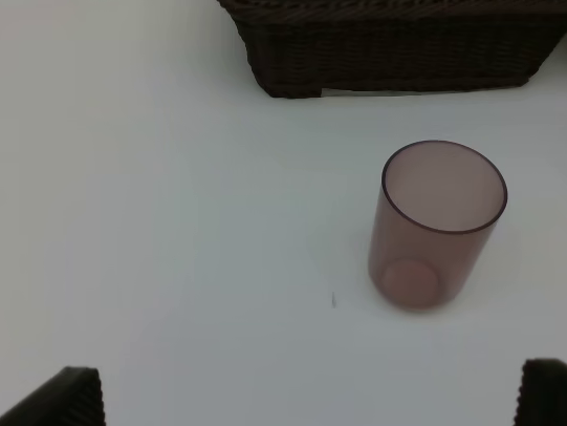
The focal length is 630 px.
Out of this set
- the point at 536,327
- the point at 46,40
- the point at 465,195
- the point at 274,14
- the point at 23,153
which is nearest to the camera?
the point at 465,195

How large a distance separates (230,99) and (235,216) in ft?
0.407

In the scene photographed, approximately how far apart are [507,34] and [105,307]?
35.4cm

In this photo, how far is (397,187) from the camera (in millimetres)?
382

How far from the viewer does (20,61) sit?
54.8 cm

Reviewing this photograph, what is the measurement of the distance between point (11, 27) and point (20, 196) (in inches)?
7.96

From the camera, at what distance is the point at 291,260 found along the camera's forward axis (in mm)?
431

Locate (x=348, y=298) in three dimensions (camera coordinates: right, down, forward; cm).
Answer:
(4.2, 5.6, 41.3)

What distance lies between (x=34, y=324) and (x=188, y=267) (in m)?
0.100

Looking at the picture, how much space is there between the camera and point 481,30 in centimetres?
48.3

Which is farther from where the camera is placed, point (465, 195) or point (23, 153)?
point (23, 153)

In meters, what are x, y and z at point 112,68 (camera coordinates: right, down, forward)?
(-0.145, -0.122, 0.547)

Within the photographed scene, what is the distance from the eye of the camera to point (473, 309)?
41.0 cm

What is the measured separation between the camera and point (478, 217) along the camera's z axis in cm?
36.3

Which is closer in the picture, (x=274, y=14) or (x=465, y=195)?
(x=465, y=195)

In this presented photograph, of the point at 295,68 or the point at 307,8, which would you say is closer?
the point at 307,8

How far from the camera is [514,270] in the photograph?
0.430 metres

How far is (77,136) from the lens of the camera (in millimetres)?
496

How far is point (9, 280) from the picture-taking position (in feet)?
1.356

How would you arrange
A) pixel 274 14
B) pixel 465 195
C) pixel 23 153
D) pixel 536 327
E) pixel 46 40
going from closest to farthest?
pixel 465 195 < pixel 536 327 < pixel 274 14 < pixel 23 153 < pixel 46 40

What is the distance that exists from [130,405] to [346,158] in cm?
24.1

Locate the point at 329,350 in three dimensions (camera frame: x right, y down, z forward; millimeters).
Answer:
(28, 85, 389)

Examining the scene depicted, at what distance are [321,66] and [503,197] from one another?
215 millimetres
